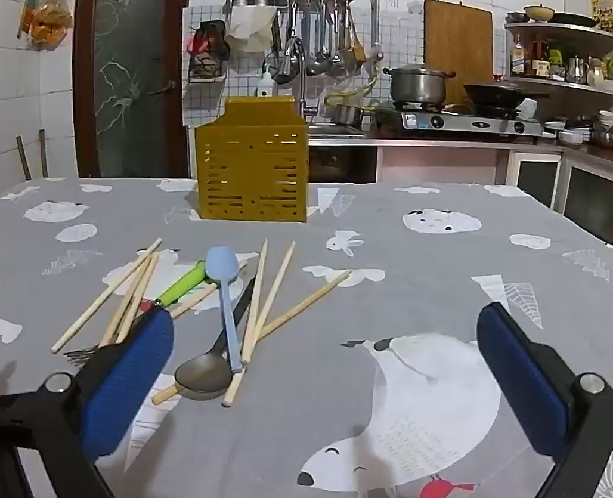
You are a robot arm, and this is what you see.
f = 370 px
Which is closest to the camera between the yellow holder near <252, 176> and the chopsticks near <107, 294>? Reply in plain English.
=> The yellow holder near <252, 176> and the chopsticks near <107, 294> differ in depth, and the closer of them is the chopsticks.
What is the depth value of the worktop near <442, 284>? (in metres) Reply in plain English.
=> The estimated depth of the worktop near <442, 284> from the camera is 0.34 metres.
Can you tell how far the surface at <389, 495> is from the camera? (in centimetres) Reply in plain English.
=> The surface at <389, 495> lies at roughly 15 centimetres from the camera.
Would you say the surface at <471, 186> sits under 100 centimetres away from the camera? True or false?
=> true
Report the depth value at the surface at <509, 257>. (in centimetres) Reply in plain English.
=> The z-distance from the camera to the surface at <509, 257> is 38 centimetres.
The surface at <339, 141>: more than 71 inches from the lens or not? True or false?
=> false
